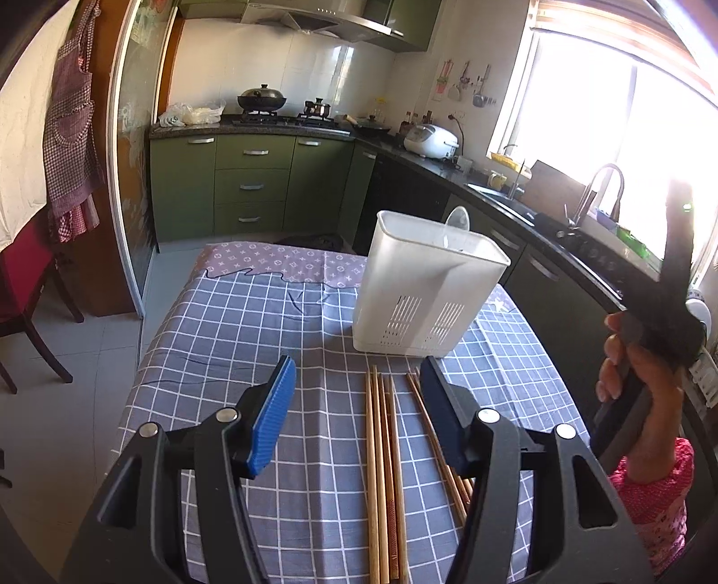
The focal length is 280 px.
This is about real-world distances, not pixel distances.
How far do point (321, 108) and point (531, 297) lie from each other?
67.43 inches

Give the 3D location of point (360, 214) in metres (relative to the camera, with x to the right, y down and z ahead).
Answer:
(0.024, -0.500, 1.690)

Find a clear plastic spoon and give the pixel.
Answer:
(457, 221)

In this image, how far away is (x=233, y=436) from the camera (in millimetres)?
69

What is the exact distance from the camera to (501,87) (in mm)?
1144

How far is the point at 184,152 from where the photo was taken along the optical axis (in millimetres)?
1153

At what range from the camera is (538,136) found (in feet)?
3.74

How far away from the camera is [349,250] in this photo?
1.88 metres

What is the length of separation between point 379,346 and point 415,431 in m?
0.11

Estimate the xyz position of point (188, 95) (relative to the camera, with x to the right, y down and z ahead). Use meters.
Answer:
(-1.155, -1.365, 1.260)

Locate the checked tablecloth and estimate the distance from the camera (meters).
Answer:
(233, 315), 0.330 meters

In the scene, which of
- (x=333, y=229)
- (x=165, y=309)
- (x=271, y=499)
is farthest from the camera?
(x=333, y=229)

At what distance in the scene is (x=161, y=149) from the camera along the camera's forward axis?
1069 millimetres

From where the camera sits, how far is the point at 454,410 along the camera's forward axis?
0.08 meters

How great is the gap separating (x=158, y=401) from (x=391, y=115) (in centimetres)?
231.8

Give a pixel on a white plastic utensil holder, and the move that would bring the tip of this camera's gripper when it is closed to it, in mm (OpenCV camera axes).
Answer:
[425, 288], offset (69, -41, 140)

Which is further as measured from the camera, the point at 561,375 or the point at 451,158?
the point at 451,158

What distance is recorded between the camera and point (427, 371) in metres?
0.11

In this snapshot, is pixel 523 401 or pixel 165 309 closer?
pixel 523 401

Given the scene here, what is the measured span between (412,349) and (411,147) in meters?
1.50
